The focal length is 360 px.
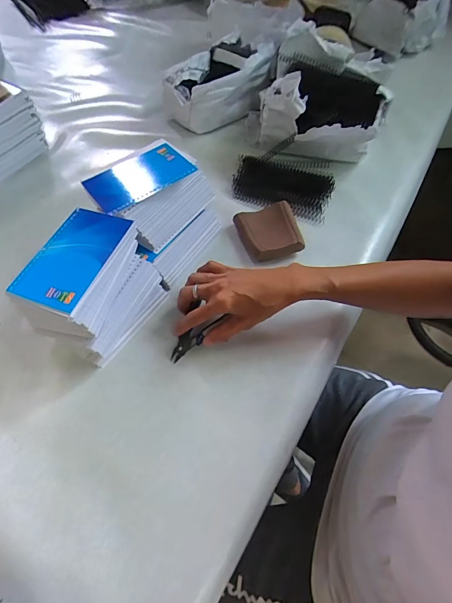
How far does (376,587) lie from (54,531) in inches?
12.72

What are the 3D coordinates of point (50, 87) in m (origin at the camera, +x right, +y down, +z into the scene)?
(-0.394, -0.479, 0.783)

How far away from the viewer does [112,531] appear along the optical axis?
350 millimetres

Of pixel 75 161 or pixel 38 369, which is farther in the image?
pixel 75 161

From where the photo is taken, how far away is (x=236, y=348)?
45.4 centimetres

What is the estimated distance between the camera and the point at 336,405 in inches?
22.26

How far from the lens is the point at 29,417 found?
407 millimetres

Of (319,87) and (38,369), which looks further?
(319,87)

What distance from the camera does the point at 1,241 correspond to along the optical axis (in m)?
0.529

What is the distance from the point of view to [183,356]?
1.453 ft

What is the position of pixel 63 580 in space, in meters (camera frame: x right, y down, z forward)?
(-0.148, 0.253, 0.329)

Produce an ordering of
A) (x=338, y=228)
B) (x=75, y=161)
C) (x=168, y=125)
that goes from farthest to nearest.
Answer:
(x=168, y=125)
(x=75, y=161)
(x=338, y=228)

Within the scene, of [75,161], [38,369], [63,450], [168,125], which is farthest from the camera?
[168,125]

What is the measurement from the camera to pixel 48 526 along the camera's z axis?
351 millimetres

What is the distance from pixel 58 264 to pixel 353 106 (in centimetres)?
52.7

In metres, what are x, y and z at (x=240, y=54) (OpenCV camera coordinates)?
(0.027, -0.451, 0.644)

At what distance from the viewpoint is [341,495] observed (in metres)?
0.483

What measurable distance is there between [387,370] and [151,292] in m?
1.234

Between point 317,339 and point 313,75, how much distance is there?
480 mm

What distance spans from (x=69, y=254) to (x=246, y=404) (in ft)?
0.849

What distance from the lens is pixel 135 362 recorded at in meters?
0.441

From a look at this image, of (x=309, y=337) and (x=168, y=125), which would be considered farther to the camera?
(x=168, y=125)

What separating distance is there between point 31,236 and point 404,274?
0.536m
